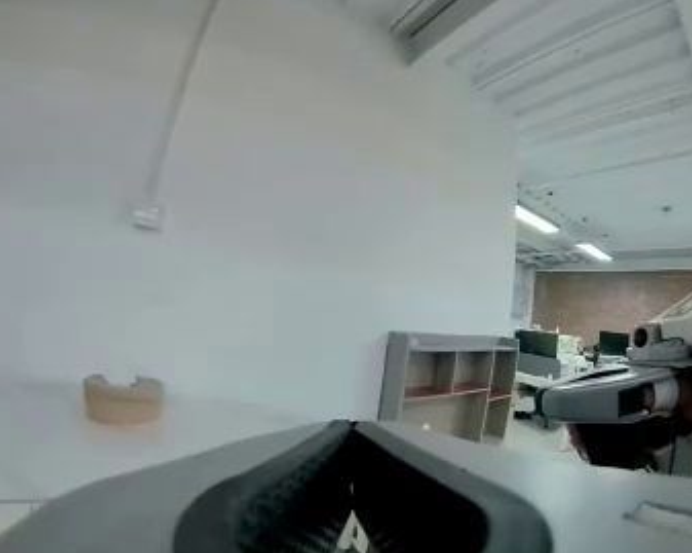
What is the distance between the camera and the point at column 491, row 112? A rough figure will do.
1.8 m
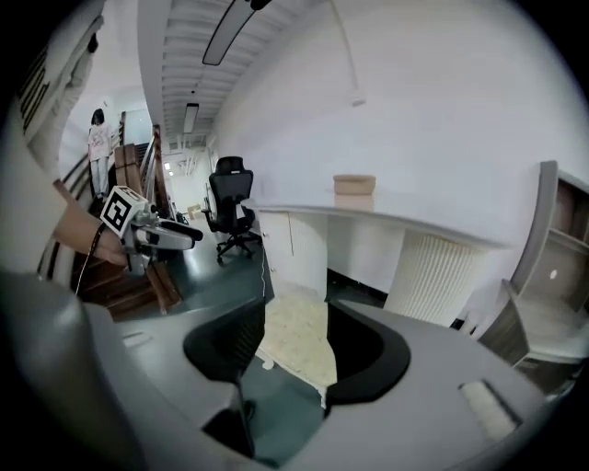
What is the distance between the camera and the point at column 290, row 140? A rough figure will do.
1.1 m
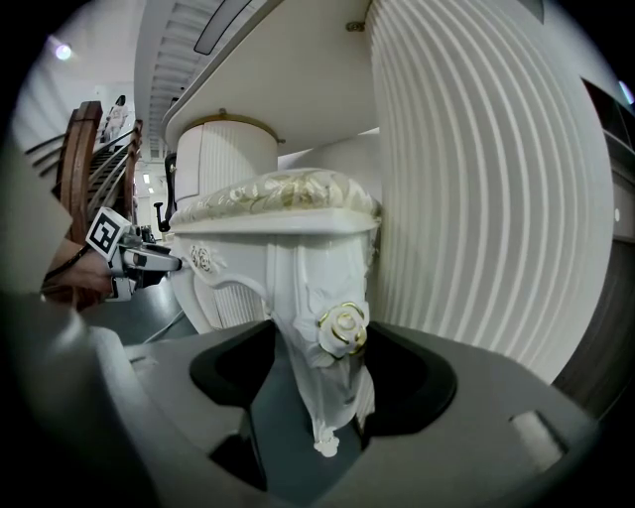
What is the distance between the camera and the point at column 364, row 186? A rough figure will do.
0.5 m
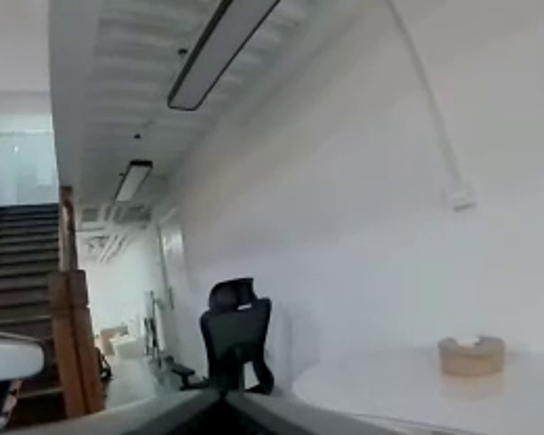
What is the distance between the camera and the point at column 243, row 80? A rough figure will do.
2.3 m
